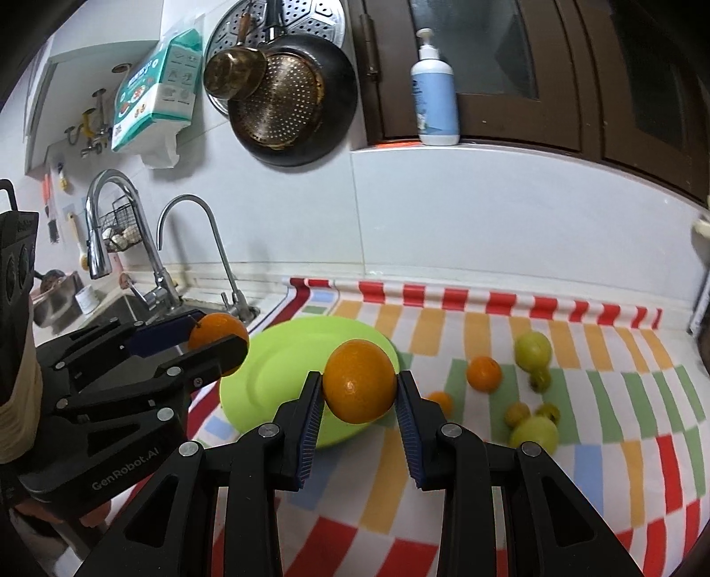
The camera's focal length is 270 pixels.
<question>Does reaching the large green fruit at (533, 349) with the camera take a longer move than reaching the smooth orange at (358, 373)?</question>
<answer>yes</answer>
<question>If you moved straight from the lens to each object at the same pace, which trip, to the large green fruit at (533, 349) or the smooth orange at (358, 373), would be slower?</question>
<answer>the large green fruit</answer>
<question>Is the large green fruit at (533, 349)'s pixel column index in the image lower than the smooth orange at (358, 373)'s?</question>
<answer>no</answer>
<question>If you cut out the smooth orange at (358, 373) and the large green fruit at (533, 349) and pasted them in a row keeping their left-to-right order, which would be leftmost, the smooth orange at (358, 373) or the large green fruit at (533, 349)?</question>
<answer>the smooth orange</answer>
